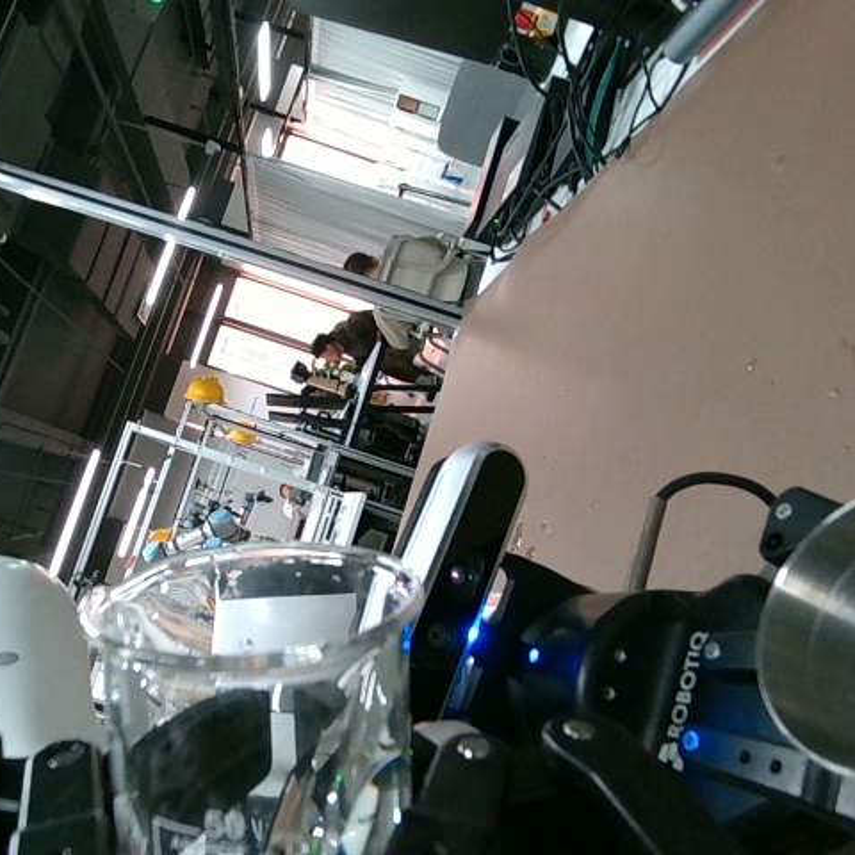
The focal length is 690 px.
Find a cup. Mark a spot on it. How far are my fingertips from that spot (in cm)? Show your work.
Where the fingertips would meet: at (288, 681), depth ≈ 16.4 cm
Cup: at (255, 659), depth ≈ 9.2 cm
Forward = object depth - fingertip depth = 9.2 - 16.4 = -7.2 cm
Right of the fingertips ≈ 0.0 cm
Down from the fingertips ≈ -2.9 cm
Straight-line distance = √(forward² + right² + down²) = √((-7.2)² + 0.0² + (-2.9)²) = 7.8 cm
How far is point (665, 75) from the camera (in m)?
0.712
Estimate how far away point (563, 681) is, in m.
0.173
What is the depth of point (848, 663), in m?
0.129
